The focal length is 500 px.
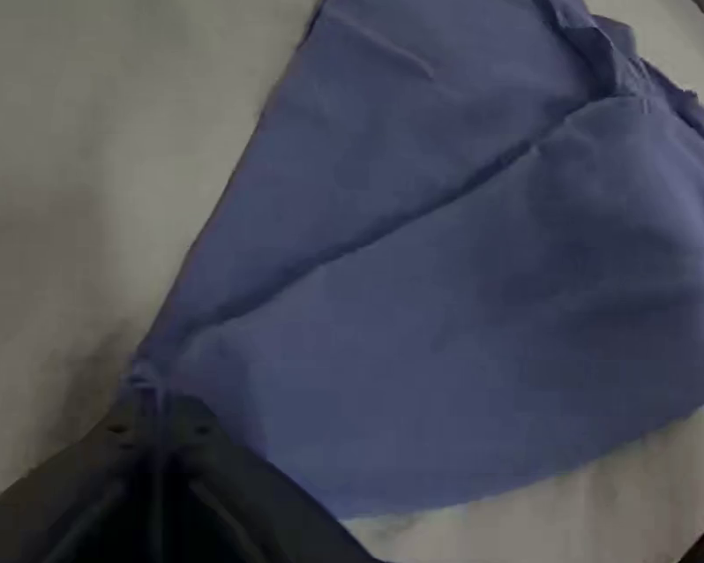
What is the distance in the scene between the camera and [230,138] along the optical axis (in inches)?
7.09

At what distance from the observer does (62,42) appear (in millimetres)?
156

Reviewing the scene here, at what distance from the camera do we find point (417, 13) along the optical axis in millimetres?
281

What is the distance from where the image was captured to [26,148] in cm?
13.5

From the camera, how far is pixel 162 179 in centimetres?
15.9

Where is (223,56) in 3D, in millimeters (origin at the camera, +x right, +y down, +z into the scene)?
(-51, -96, 194)

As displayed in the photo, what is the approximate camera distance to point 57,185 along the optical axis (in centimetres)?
13.8

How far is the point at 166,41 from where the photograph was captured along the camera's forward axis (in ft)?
0.60

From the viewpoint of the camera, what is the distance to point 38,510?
6.2 cm

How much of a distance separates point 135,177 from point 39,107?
1.78 inches

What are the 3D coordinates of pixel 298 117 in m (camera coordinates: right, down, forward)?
(-0.020, -0.068, 0.202)

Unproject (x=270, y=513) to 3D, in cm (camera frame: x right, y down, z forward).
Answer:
(-1.0, 3.6, 7.4)

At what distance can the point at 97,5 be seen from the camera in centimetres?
17.2
